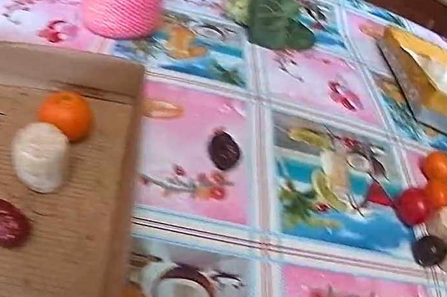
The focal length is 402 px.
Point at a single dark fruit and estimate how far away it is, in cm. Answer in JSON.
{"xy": [224, 148], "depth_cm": 27.1}
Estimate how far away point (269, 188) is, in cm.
27.6
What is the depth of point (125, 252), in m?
0.177
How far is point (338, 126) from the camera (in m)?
0.341
